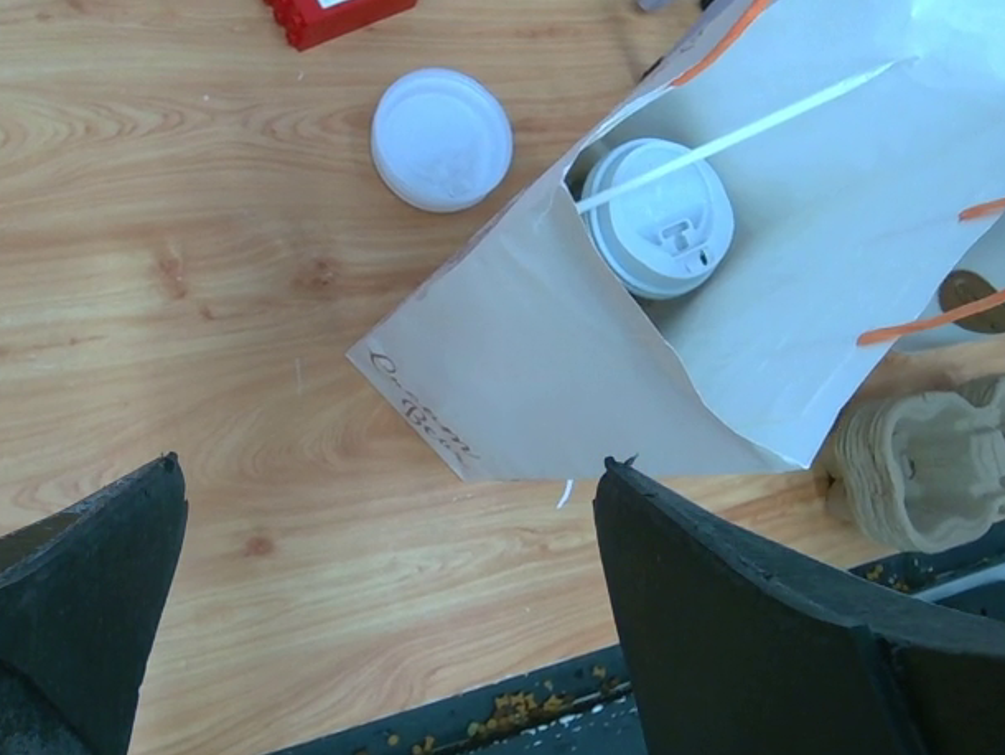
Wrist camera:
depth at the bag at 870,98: 32cm.
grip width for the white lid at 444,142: 9cm.
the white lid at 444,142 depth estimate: 47cm.
